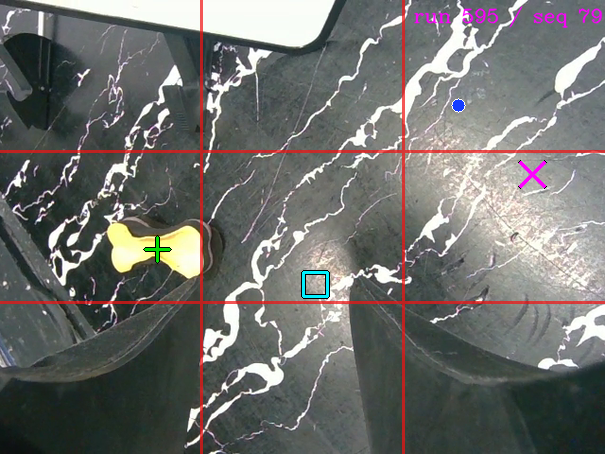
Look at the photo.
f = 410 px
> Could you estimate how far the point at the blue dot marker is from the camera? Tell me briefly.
0.225 metres from the camera.
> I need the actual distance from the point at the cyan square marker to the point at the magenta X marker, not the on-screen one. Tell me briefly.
Around 0.132 metres, point to point.
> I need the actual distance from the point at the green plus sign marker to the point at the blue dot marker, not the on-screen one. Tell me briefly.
Straight line: 0.197 metres.
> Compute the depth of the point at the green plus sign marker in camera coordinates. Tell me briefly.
Roughly 0.259 metres.
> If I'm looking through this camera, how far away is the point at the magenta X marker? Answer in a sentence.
Its depth is about 0.215 metres.
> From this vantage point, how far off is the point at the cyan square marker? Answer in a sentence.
I'd estimate 0.253 metres.
